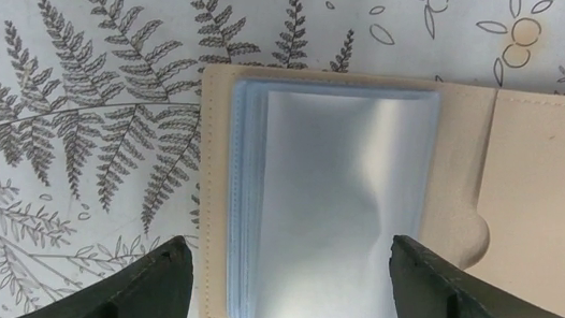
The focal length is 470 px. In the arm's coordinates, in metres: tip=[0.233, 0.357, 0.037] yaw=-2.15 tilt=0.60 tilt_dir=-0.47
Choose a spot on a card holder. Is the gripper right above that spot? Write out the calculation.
Card holder: pixel (555, 249)
Going straight down, the gripper lands at: (296, 223)
Error right in the image: about 0.097 m
Error up in the image: about -0.012 m
Image right, in the arm's axes = (cos(yaw), sin(yaw)) = (cos(-2.15), sin(-2.15)) = (-0.547, -0.837)
Image up, in the arm's axes = (-sin(yaw), cos(yaw)) = (0.837, -0.547)
Move = error right * image right + error up * image up = 0.097 * (-0.547, -0.837) + (-0.012) * (0.837, -0.547) = (-0.063, -0.075) m
New position = tip + move = (0.233, 0.357) + (-0.063, -0.075) = (0.170, 0.282) m
Distance to move = sqrt((-0.063)^2 + (-0.075)^2) = 0.098 m
Lined up (within 0.02 m)? 0.098 >= 0.02, so no
